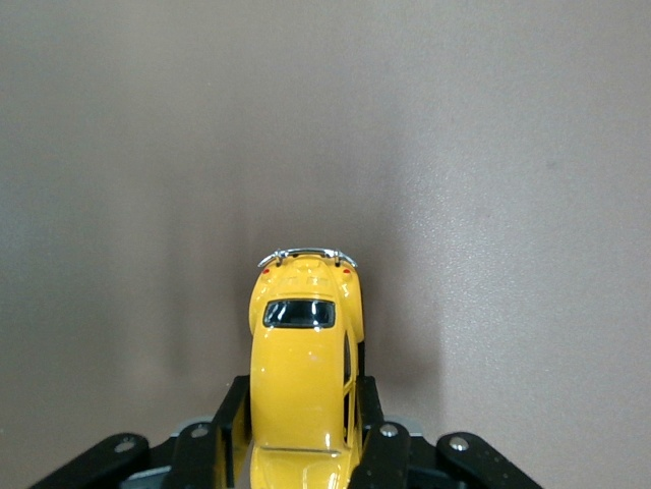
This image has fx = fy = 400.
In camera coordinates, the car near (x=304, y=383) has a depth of 5.2 inches.
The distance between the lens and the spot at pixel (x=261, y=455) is 5.2 inches.
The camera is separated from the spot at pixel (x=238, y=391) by 5.8 inches.
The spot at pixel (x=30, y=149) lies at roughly 7.2 inches from the camera.
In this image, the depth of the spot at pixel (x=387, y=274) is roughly 6.6 inches.
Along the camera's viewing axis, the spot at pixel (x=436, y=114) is 6.5 inches out.
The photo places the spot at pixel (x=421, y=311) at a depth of 6.6 inches.
